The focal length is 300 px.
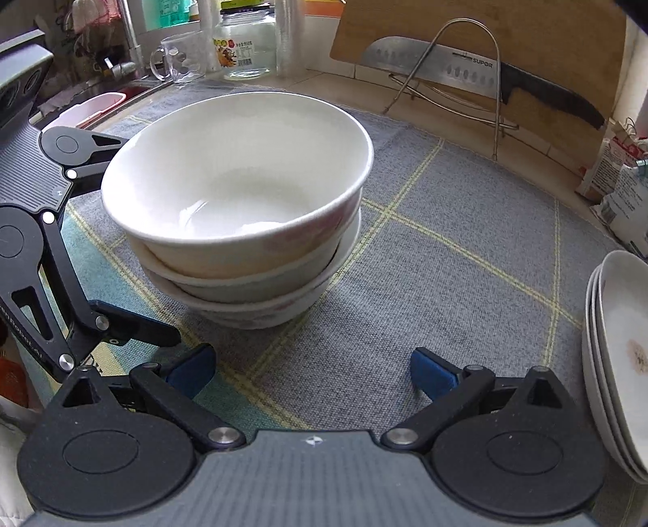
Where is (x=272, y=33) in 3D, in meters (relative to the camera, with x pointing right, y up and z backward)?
(-0.066, 0.394, -0.366)

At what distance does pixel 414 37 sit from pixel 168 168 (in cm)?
31.9

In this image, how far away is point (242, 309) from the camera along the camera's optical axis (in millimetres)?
110

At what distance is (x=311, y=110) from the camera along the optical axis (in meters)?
0.132

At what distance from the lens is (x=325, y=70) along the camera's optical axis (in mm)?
429

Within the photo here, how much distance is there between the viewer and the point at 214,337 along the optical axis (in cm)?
15.7

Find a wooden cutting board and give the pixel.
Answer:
(527, 24)

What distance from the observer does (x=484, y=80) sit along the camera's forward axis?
0.233 metres

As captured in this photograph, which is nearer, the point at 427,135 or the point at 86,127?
the point at 427,135

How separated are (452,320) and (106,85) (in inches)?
43.84

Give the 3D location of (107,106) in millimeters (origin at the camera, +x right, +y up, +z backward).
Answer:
(-455, 378, -466)

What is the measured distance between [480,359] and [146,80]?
0.757 m

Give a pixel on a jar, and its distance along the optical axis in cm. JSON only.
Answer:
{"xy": [241, 45], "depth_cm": 35.9}

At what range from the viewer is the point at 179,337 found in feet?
0.502

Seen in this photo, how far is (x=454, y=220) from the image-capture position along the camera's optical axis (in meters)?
0.214

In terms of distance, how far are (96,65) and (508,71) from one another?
1119 millimetres

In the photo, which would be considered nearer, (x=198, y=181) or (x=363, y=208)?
(x=198, y=181)

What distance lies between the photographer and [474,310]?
0.167m

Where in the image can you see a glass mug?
(178,57)

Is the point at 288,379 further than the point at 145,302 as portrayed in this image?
No
